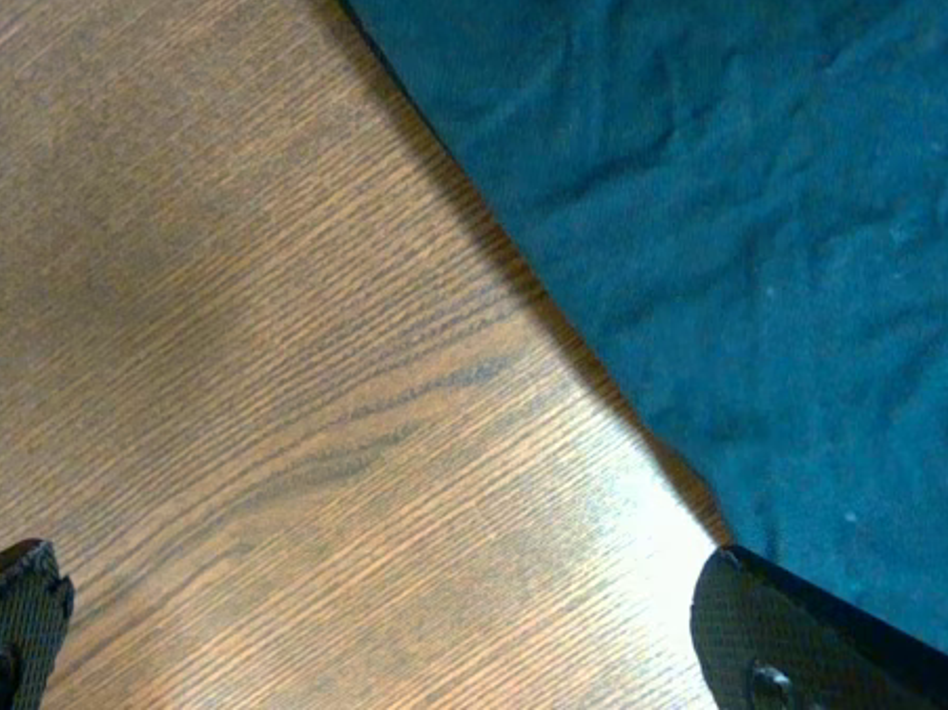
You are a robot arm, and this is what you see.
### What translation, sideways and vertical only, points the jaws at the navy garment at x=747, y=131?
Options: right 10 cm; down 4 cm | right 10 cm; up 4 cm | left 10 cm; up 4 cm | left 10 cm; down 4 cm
right 10 cm; up 4 cm

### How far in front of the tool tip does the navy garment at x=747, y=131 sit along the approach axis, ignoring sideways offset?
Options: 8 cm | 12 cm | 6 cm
12 cm

